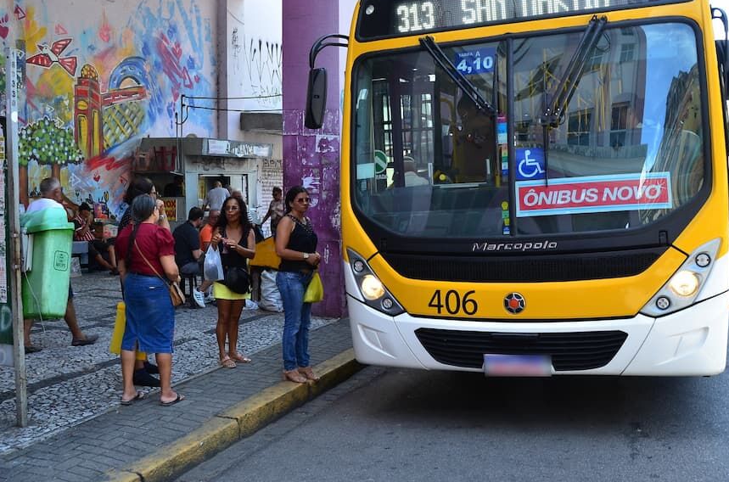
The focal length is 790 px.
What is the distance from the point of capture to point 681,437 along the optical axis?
5394mm

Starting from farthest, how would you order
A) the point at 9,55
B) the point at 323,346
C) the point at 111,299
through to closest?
the point at 111,299 → the point at 323,346 → the point at 9,55

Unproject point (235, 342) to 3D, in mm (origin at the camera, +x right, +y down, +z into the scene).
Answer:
(-1218, 956, 7471)

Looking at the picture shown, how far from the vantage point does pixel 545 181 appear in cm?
536

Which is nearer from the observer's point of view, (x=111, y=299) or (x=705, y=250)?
(x=705, y=250)

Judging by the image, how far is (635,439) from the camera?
5.39 meters

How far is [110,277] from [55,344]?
17.9ft

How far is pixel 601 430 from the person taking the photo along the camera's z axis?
5.60 m

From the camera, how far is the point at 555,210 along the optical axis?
531 centimetres

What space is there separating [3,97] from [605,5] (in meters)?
4.09

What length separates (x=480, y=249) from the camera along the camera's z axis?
5405 millimetres

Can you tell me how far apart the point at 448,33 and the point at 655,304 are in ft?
7.98

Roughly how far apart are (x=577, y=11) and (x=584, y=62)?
405 mm

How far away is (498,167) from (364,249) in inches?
45.4

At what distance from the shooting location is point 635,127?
17.3 ft

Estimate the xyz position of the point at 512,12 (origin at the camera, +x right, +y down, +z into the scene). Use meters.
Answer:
(1.07, -1.66, 5.68)

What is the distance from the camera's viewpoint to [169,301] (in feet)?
19.6

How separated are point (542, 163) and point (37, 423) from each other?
3.91 meters

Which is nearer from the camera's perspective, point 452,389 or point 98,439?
point 98,439

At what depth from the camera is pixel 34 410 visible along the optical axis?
580cm

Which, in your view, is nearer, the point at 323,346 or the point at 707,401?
the point at 707,401

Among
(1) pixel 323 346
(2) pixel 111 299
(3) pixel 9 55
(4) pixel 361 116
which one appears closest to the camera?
(3) pixel 9 55

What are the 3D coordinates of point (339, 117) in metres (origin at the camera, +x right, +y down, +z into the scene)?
(-0.31, -1.58, 10.04)
